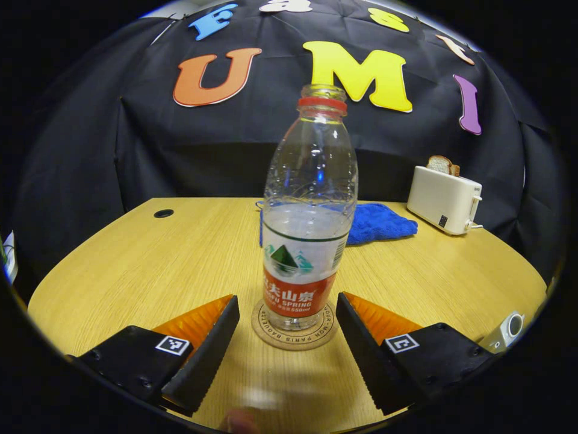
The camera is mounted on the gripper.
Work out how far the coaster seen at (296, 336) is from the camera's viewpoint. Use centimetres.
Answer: 13.6 cm
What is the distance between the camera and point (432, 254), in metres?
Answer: 0.270 m
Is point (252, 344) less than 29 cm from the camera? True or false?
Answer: True
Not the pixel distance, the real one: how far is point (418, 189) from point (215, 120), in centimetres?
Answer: 60.7 cm
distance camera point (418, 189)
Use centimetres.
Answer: 42.9 cm
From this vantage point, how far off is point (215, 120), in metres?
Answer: 0.462 m
